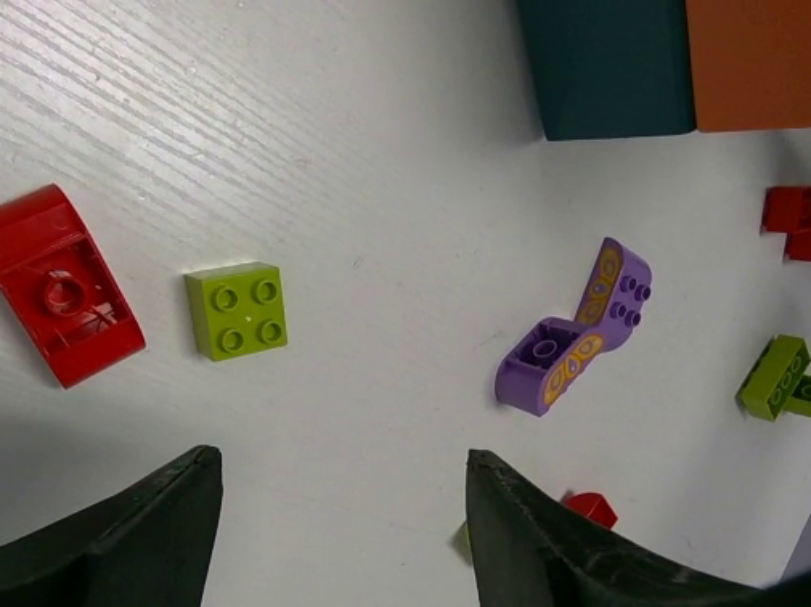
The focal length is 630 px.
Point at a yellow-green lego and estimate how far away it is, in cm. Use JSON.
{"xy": [781, 365], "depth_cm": 49.6}
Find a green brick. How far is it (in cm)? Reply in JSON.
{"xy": [238, 317], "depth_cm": 23.9}
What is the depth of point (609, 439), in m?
0.425
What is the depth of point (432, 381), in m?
0.325
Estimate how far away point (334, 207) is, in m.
0.269
